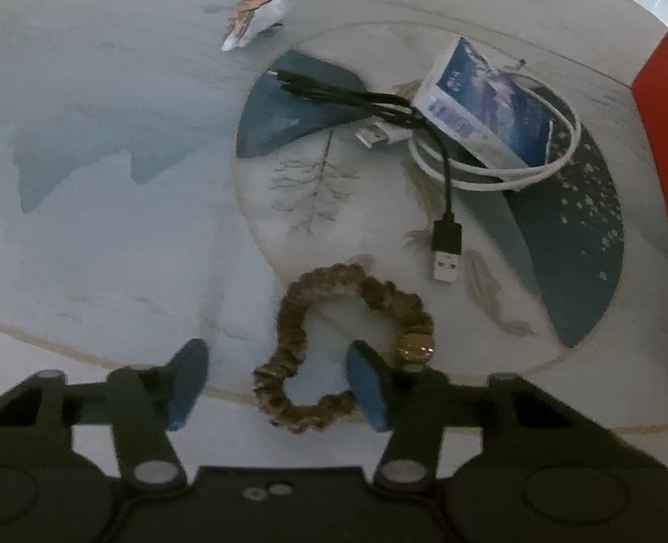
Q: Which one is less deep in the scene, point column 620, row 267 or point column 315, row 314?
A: point column 315, row 314
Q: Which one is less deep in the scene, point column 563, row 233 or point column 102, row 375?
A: point column 102, row 375
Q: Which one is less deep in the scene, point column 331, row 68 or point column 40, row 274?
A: point column 40, row 274
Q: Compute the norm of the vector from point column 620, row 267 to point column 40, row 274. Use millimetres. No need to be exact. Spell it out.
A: three hundred eighteen millimetres
